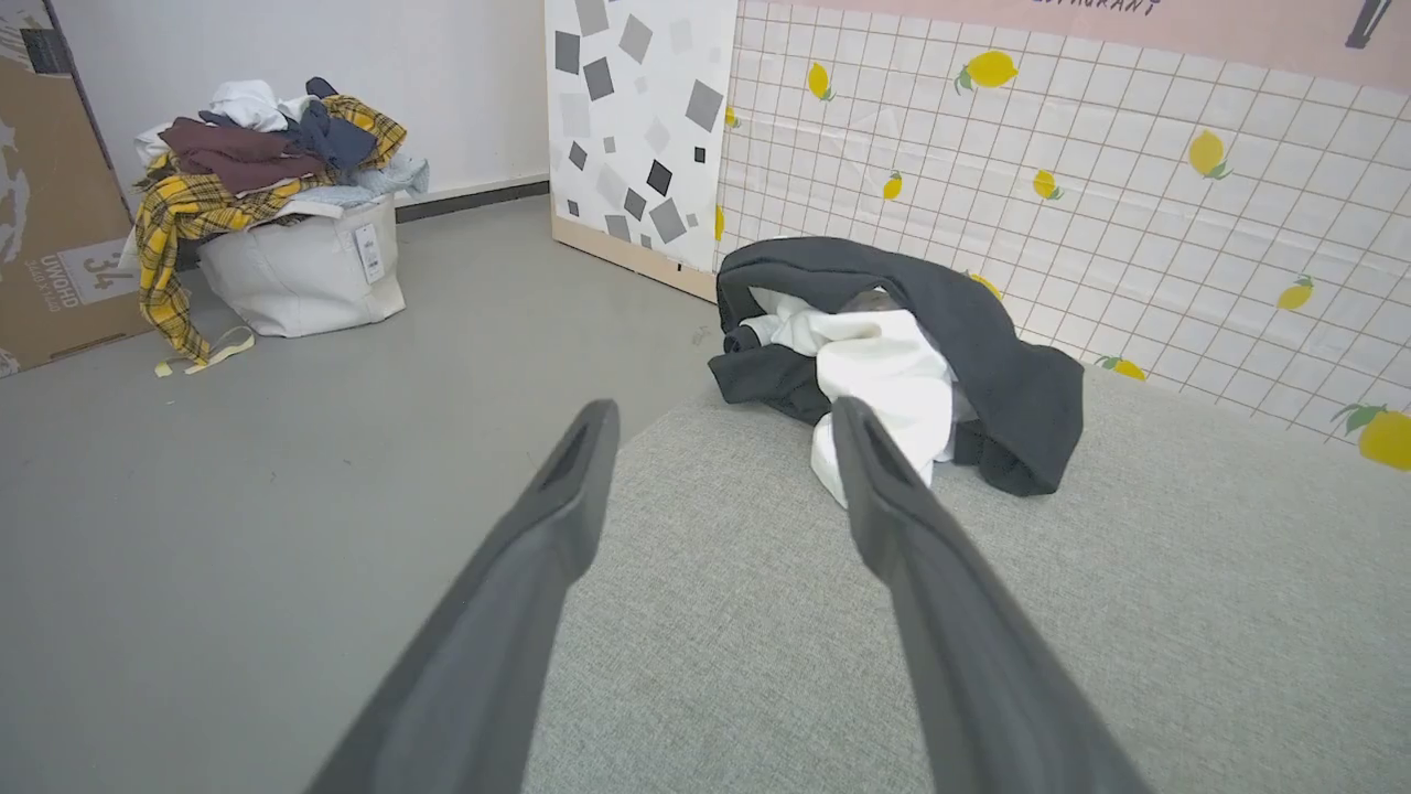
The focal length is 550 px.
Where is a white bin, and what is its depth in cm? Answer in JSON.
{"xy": [298, 271], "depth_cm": 103.7}
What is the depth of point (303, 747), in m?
0.517
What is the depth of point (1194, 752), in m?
0.196
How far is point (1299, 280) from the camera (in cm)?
71.2
